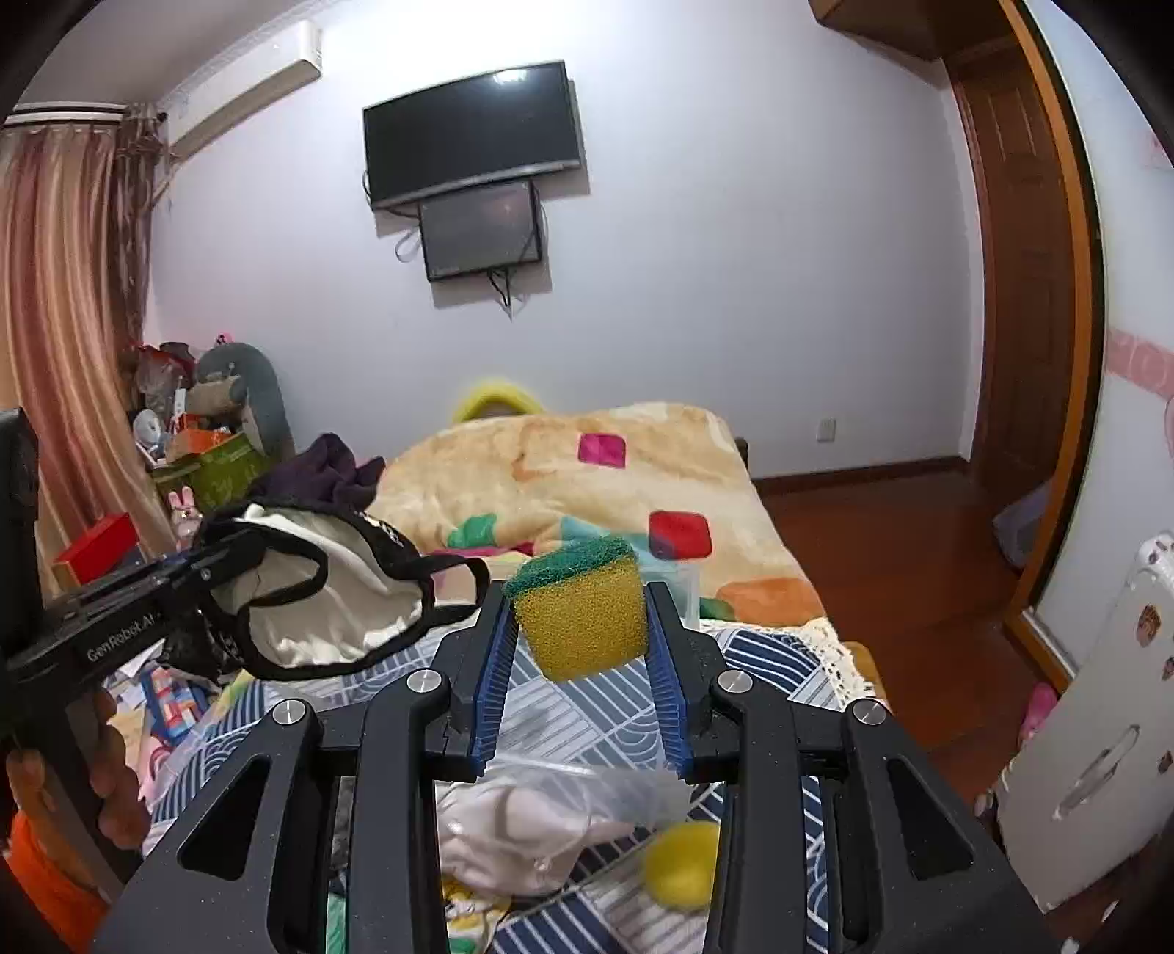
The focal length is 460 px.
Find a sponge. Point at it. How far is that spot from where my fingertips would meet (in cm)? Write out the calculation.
Where the fingertips would meet: at (577, 613), depth: about 12.9 cm
Sponge: at (580, 613), depth: about 10.7 cm
Forward = object depth - fingertip depth = 10.7 - 12.9 = -2.2 cm
Right of the fingertips: about 0.1 cm
Down from the fingertips: about -0.6 cm
Total distance = sqrt(forward^2 + right^2 + down^2) = sqrt((-2.2)^2 + 0.1^2 + (-0.6)^2) = 2.3 cm
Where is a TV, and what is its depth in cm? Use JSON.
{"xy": [474, 133], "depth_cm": 112.2}
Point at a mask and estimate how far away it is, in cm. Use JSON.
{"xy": [331, 588], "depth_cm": 19.4}
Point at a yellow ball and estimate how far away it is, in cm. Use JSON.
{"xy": [679, 863], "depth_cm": 14.8}
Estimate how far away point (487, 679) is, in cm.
7.9
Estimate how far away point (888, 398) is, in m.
1.542
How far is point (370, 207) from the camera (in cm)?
123.3
